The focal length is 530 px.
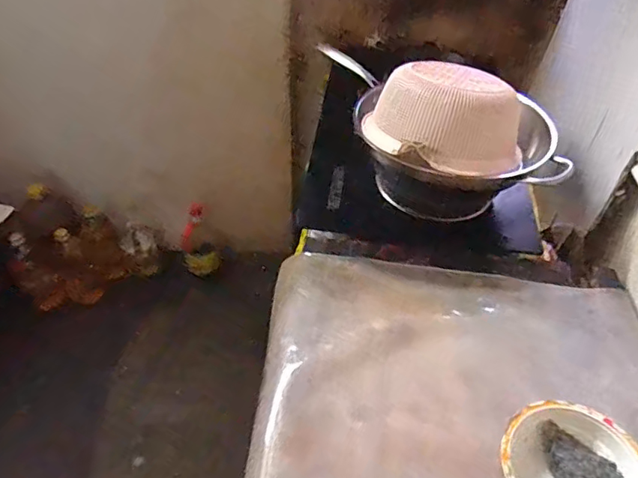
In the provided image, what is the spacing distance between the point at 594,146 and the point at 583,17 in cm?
31.1

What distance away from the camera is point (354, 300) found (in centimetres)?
78.0

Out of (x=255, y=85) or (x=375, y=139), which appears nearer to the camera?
(x=375, y=139)

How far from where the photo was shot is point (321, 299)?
769mm

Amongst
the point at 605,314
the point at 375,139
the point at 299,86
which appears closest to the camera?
the point at 605,314

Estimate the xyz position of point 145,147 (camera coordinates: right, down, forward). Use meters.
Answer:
(-0.528, -0.279, 1.628)

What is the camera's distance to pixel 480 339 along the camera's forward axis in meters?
0.752

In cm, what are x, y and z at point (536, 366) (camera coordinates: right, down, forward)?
(30.0, 17.6, 71.6)

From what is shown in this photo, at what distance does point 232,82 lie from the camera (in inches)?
64.46

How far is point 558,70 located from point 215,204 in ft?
3.713

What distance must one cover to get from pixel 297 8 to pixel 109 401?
1.135 meters

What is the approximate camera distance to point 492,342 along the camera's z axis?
748 millimetres

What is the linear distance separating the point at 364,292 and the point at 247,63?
105.1 centimetres

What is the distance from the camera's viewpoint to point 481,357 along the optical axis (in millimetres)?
725

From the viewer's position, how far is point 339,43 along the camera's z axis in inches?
59.97

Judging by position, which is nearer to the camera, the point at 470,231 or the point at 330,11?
the point at 470,231

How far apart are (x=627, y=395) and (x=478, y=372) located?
0.188 meters

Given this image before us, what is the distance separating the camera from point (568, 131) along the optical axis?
1.043 metres

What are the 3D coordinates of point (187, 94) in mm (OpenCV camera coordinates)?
(-394, -432, 1598)

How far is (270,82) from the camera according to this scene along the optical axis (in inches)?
65.74

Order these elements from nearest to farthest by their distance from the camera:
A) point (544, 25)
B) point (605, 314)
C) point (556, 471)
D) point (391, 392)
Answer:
point (556, 471), point (391, 392), point (605, 314), point (544, 25)

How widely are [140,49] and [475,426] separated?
1258 mm
